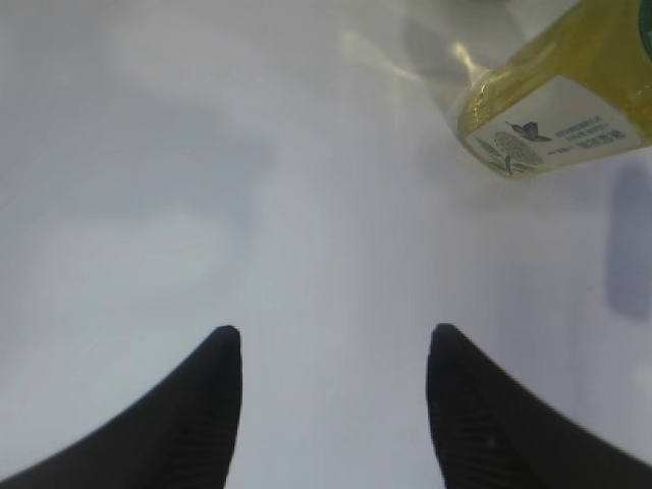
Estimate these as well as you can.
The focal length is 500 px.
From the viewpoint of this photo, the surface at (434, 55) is 0.31 metres away.
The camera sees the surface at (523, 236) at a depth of 0.31 metres.
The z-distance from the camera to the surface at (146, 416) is 0.08 metres.
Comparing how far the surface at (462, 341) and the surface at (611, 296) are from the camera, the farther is the surface at (611, 296).
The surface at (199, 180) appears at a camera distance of 0.29 metres.
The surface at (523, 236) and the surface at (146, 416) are 0.27 metres apart.
